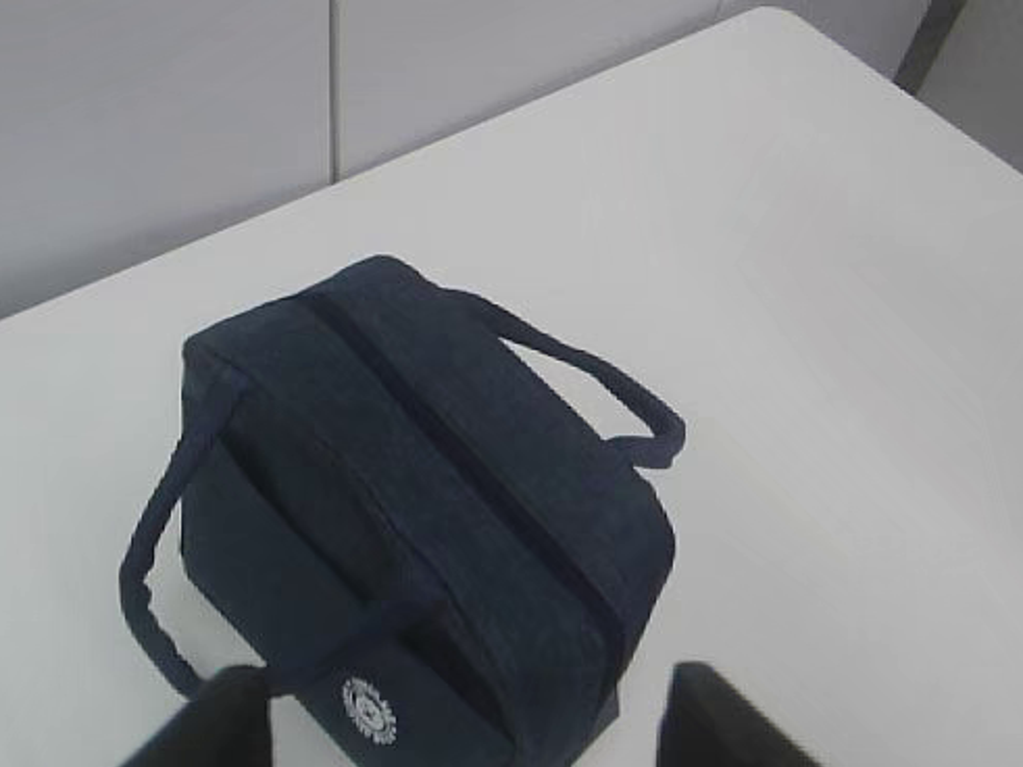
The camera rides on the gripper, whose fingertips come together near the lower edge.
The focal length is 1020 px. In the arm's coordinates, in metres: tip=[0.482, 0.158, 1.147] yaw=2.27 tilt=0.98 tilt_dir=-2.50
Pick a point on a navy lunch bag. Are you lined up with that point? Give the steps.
Navy lunch bag: at (436, 557)
Spot straight below the gripper: below the image
Offset right in the image ≈ 0.012 m
Offset up in the image ≈ 0.144 m
Image right, in the arm's axes = (cos(yaw), sin(yaw)) = (cos(2.27), sin(2.27)) = (-0.644, 0.765)
Image up, in the arm's axes = (-sin(yaw), cos(yaw)) = (-0.765, -0.644)
Move = offset right × image right + offset up × image up = 0.012 × (-0.644, 0.765) + 0.144 × (-0.765, -0.644) = (-0.118, -0.084) m
Target = tip + move = (0.482, 0.158) + (-0.118, -0.084) = (0.364, 0.074) m
Length of the move = √((-0.118)² + (-0.084)²) = 0.145 m
Lined up (within 0.02 m)? 0.145 ≥ 0.02, so no
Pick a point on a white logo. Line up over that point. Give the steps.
White logo: at (371, 713)
Spot straight below the gripper: below the image
Offset right in the image ≈ -0.008 m
Offset up in the image ≈ 0.126 m
Image right, in the arm's axes = (cos(yaw), sin(yaw)) = (cos(2.27), sin(2.27)) = (-0.644, 0.765)
Image up, in the arm's axes = (-sin(yaw), cos(yaw)) = (-0.765, -0.644)
Move = offset right × image right + offset up × image up = -0.008 × (-0.644, 0.765) + 0.126 × (-0.765, -0.644) = (-0.091, -0.087) m
Target = tip + move = (0.482, 0.158) + (-0.091, -0.087) = (0.391, 0.071) m
Length of the move = √((-0.091)² + (-0.087)²) = 0.126 m
Already lined up (within 0.02 m)? 0.126 ≥ 0.02, so no
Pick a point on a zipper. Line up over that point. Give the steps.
Zipper: at (326, 311)
Spot straight below the gripper: below the image
Offset right in the image ≈ -0.037 m
Offset up in the image ≈ 0.260 m
Image right, in the arm's axes = (cos(yaw), sin(yaw)) = (cos(2.27), sin(2.27)) = (-0.644, 0.765)
Image up, in the arm's axes = (-sin(yaw), cos(yaw)) = (-0.765, -0.644)
Move = offset right × image right + offset up × image up = -0.037 × (-0.644, 0.765) + 0.260 × (-0.765, -0.644) = (-0.175, -0.196) m
Target = tip + move = (0.482, 0.158) + (-0.175, -0.196) = (0.307, -0.038) m
Length of the move = √((-0.175)² + (-0.196)²) = 0.263 m
Already lined up (within 0.02 m)? 0.263 ≥ 0.02, so no
